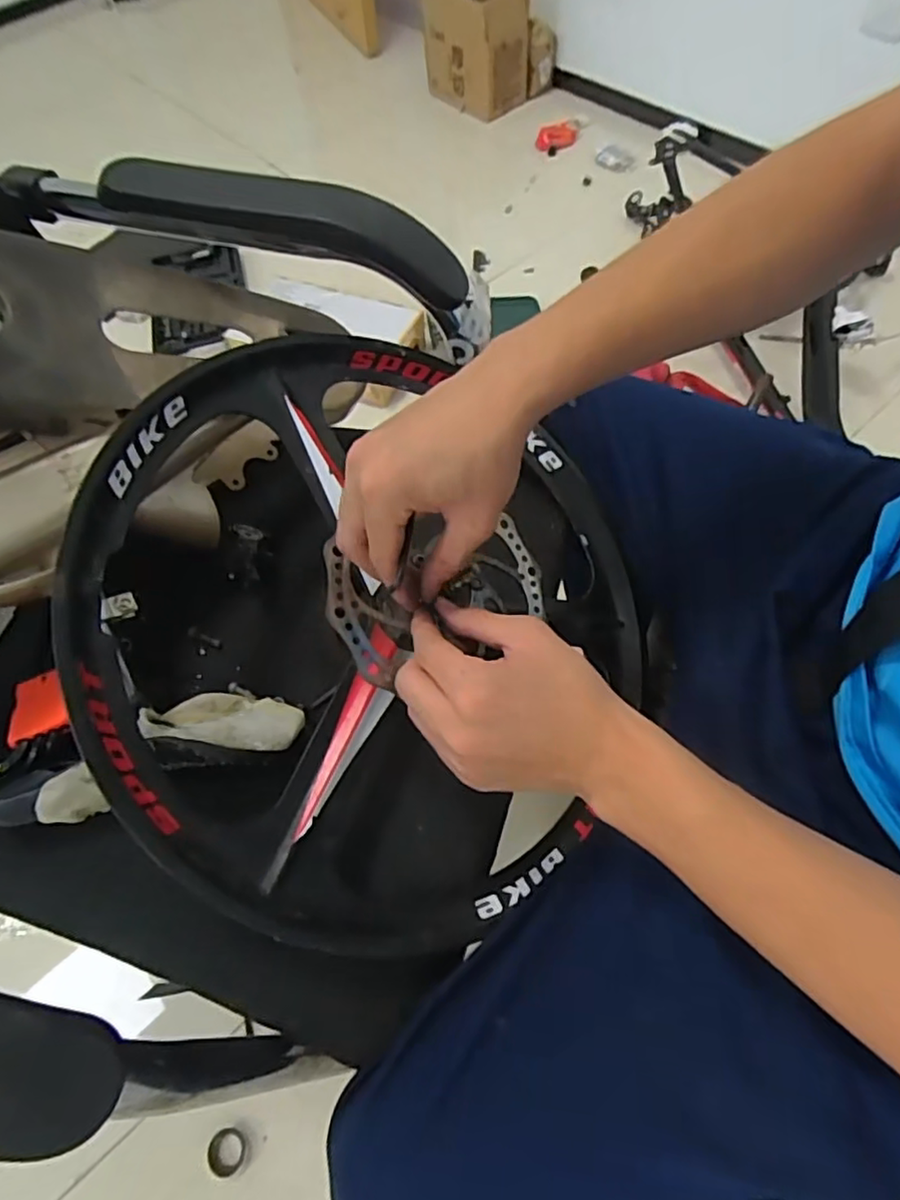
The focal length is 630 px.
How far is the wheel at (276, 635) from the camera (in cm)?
41.3
